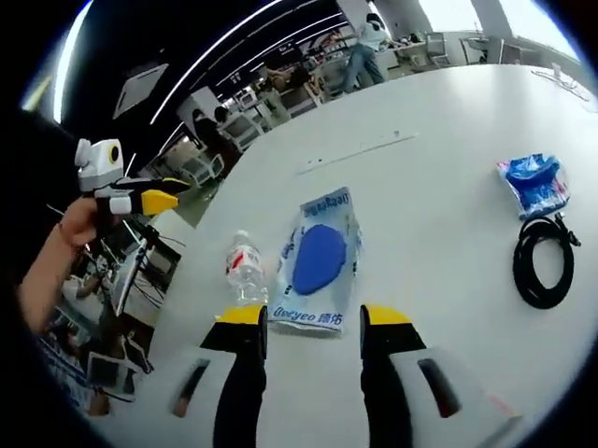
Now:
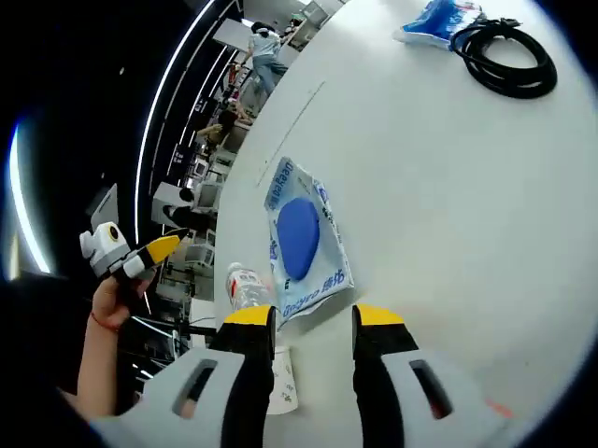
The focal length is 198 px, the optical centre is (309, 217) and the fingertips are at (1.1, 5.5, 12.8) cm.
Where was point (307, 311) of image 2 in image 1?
[298, 326]
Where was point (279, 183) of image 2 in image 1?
[327, 203]
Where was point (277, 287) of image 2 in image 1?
[278, 285]
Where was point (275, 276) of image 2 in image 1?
[279, 274]
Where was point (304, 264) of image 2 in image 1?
[310, 287]
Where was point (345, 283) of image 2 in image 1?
[340, 326]
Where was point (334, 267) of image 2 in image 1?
[336, 309]
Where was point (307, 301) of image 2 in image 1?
[302, 318]
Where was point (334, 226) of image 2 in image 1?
[355, 279]
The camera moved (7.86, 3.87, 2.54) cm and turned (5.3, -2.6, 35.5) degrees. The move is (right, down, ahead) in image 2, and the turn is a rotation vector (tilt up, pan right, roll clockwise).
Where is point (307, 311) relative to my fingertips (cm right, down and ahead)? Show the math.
In image 1: (298, 326)
Lens distortion: too large to triangulate
Depth by eye ≈ 16.4 cm
Right of the camera ≈ -0.2 cm
Down from the camera ≈ 8.5 cm
From the fingertips = (right, down, depth) − fingertips = (-0.2, 8.5, 16.4) − (1.1, 5.5, 12.8) = (-1.3, 3.0, 3.6) cm
Between the fingers? no
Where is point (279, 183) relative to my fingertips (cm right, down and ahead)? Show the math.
In image 1: (327, 203)
Lens distortion: small
Without the rotation = (327, 203) rotated by (-5.3, 2.6, -35.5) degrees = (329, 210)
Parallax in x = 329 − 279 = 50 px
Pixels from centre = 329 − 309 = 20 px
Depth = (focal length × move right − pixels from centre × move ahead) / parallax = (198 × 7.86 − 20 × 2.54) / 50 = (1556.28 − 50.8) / 50 = 1505.48 / 50 = 30.1 cm
Right of the camera = (x − centre x) × depth / focal length = (279 − 309) × 30.1 / 198 = -4.6 cm
Down from the camera = (y − centre y) × depth / focal length = (183 − 217) × 30.1 / 198 = -5.2 cm
From the fingertips = (right, down, depth) − fingertips = (-4.6, -5.2, 30.1) − (1.1, 5.5, 12.8) = (-5.7, -10.7, 17.3) cm
Between the fingers? no
